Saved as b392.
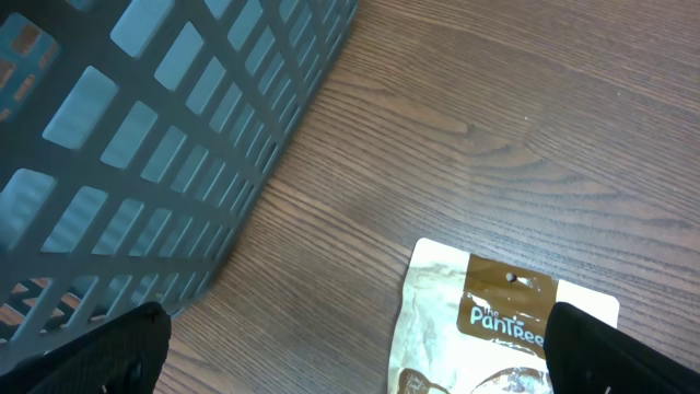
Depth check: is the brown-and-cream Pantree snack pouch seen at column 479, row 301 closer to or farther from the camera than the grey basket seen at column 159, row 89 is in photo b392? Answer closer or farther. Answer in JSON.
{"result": "farther"}

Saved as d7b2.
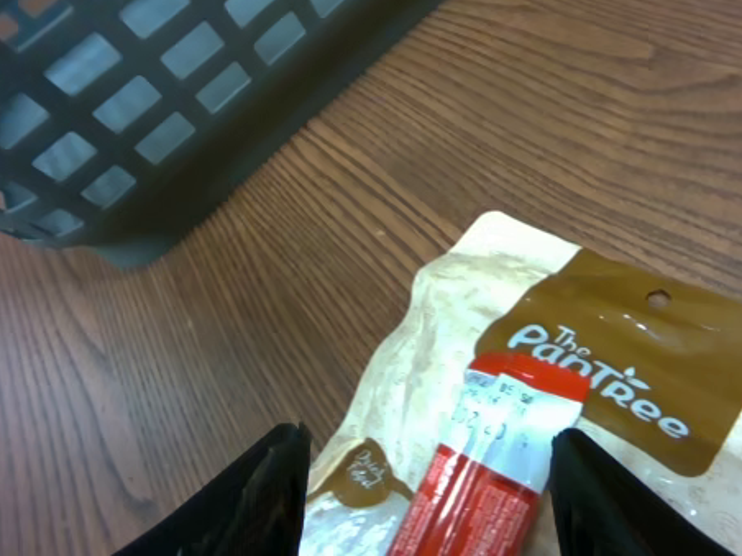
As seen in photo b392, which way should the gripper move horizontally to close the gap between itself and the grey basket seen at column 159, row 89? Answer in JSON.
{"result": "left"}

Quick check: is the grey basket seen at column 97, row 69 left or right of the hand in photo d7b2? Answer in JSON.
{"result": "left"}

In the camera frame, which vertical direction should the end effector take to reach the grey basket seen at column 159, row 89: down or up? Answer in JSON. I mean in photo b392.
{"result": "up"}

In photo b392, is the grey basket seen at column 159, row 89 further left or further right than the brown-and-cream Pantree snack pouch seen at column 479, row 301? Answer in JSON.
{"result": "left"}

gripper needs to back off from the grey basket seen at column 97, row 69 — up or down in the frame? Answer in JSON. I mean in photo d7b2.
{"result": "down"}

